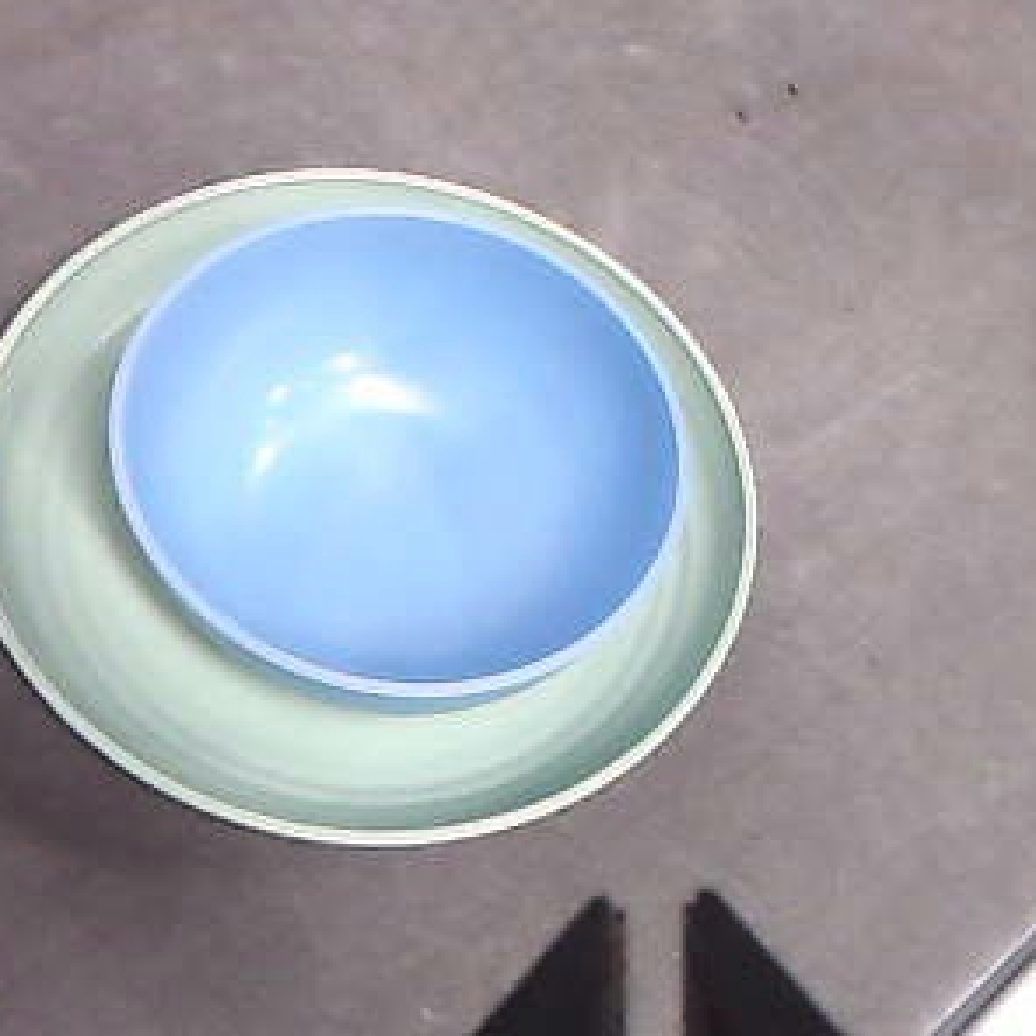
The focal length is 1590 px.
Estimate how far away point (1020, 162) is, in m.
0.555
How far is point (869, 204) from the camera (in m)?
0.528
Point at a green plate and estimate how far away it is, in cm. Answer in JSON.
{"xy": [246, 743], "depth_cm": 37.9}
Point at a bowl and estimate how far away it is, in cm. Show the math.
Position in the image: (400, 463)
Edges: (113, 455), (680, 455)
Apparent size = 680 − 113 = 567 px
True size ≈ 14.1 cm
Distance from the camera = focal length × true size / apparent size = 1590 × 14.1 / 567 = 39.5 cm
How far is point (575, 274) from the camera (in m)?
0.429
